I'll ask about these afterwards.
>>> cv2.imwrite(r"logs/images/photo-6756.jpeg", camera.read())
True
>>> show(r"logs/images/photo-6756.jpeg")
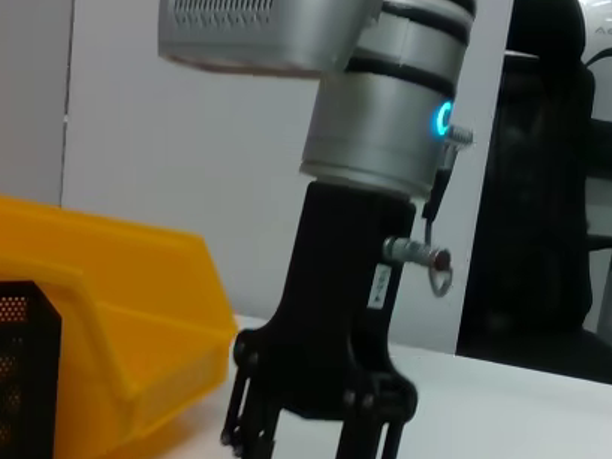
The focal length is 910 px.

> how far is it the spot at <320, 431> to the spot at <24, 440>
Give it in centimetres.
23.0 cm
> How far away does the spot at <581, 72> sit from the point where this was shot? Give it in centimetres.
197.9 cm
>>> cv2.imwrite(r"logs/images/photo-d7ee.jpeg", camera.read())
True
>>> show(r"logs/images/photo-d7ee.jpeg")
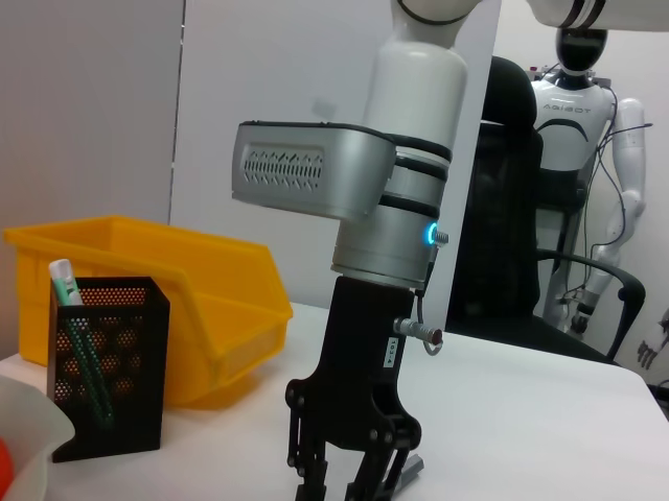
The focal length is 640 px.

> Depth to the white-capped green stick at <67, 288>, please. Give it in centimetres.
44.2 cm
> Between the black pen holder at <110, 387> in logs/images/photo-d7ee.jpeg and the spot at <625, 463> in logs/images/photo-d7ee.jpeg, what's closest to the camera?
the black pen holder at <110, 387> in logs/images/photo-d7ee.jpeg
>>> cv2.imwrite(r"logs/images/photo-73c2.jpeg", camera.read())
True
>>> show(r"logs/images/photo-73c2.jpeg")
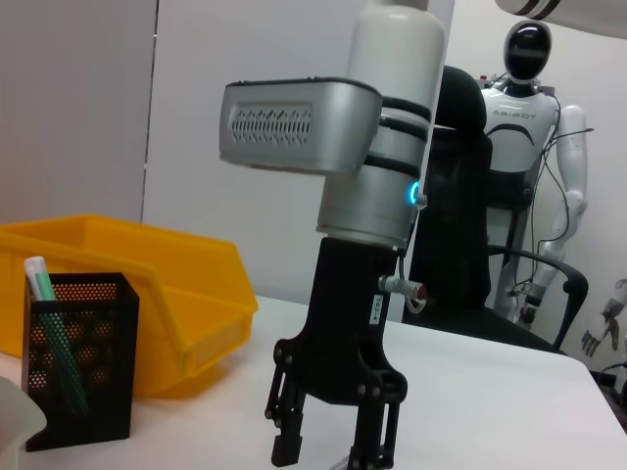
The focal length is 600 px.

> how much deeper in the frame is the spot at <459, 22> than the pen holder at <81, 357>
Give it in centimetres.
210.2 cm
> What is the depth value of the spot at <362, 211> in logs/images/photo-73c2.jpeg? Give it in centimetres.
33.1 cm
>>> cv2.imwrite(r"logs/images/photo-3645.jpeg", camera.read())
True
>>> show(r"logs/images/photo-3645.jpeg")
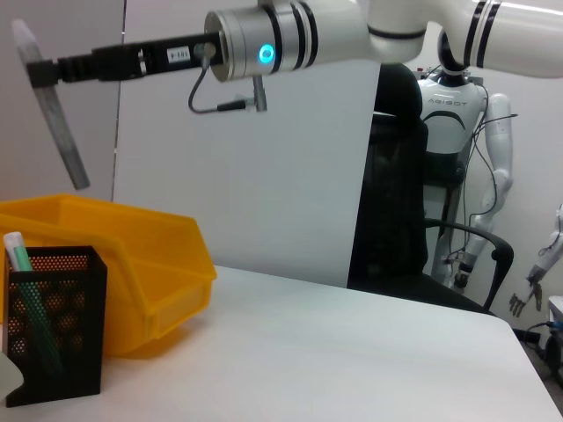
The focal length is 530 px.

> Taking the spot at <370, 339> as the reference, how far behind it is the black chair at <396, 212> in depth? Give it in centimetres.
135.5 cm
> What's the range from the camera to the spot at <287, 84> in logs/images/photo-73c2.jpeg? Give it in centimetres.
30.5 cm
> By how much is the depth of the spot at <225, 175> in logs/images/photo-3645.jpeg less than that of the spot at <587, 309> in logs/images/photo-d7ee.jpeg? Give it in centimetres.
145.9 cm
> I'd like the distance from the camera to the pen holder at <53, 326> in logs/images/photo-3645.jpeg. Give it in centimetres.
42.0 cm
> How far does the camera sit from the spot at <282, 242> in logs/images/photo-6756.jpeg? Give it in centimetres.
87.6 cm
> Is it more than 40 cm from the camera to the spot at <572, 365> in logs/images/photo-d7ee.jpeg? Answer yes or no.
yes
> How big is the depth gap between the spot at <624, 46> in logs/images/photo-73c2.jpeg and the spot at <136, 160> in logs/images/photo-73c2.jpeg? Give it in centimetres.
158.8 cm
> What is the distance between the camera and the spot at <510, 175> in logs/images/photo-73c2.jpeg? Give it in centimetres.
230.9 cm
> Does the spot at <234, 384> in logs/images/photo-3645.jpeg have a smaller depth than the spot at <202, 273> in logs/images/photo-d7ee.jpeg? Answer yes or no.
yes
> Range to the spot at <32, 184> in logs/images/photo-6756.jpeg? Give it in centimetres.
83.9 cm
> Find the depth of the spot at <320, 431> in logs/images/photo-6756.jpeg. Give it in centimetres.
61.2 cm
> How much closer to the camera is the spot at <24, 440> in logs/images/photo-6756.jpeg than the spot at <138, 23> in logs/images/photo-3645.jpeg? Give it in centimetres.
39.3 cm
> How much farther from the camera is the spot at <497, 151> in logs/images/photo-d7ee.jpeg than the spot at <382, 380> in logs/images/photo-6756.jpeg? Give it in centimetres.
157.1 cm
